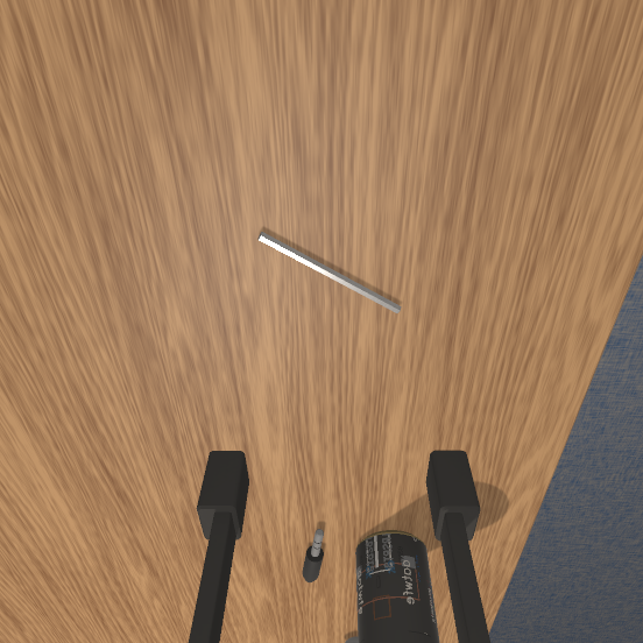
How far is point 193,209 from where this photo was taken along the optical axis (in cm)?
23.4

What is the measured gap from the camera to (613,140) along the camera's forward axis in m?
0.212

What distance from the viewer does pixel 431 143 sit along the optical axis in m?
0.214

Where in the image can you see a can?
(394, 592)

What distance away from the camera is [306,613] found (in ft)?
1.579

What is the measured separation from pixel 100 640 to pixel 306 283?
1.566 ft

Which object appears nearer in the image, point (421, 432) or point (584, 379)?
point (584, 379)

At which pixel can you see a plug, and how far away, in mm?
(313,558), 399 mm

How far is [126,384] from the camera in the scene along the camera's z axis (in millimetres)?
303

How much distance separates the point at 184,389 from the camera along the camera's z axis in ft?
1.000

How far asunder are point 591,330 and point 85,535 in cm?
37.7

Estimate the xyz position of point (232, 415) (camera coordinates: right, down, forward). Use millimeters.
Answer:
(-53, 56, 318)

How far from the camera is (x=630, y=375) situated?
1.535m

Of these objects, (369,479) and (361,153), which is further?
(369,479)

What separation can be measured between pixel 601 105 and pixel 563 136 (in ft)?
0.054

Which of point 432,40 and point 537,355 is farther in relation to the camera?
point 537,355

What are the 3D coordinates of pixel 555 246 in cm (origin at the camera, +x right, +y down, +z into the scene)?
(10.5, -3.4, 24.2)

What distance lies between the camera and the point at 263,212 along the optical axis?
234mm
